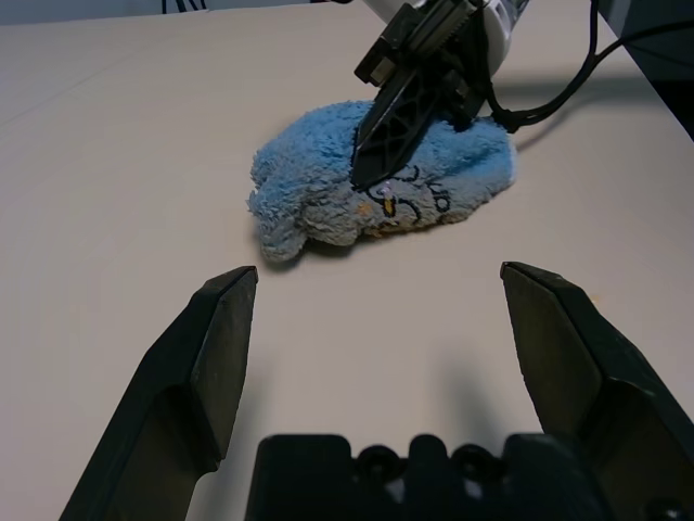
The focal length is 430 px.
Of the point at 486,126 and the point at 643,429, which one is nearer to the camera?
the point at 643,429

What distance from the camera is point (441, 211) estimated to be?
9.02 inches

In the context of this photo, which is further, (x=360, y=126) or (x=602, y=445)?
(x=360, y=126)

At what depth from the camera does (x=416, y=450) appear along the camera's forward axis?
62 mm

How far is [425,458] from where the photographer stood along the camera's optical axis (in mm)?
61

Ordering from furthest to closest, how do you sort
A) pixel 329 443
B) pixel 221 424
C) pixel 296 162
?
pixel 296 162 > pixel 221 424 > pixel 329 443

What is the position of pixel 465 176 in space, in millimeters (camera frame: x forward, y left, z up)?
(236, -65, 47)

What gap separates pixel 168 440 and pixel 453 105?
0.22 meters

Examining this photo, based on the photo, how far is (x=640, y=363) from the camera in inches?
3.13

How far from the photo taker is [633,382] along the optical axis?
7.5cm

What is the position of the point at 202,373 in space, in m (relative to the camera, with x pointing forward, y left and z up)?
(0.080, 0.027, -0.021)

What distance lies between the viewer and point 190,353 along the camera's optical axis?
80mm

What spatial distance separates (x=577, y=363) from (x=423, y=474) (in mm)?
46

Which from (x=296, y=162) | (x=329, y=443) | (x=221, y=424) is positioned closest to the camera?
(x=329, y=443)

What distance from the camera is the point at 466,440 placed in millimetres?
145

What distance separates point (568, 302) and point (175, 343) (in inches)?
3.32

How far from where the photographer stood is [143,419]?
0.07m

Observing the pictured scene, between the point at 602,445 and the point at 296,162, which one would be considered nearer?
the point at 602,445

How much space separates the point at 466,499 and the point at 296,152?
179 millimetres

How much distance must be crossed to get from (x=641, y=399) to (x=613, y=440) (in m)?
0.01

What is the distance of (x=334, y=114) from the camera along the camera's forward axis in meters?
0.22

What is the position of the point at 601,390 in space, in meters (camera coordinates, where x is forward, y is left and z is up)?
(0.078, -0.047, -0.023)

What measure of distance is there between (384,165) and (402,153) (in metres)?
0.01
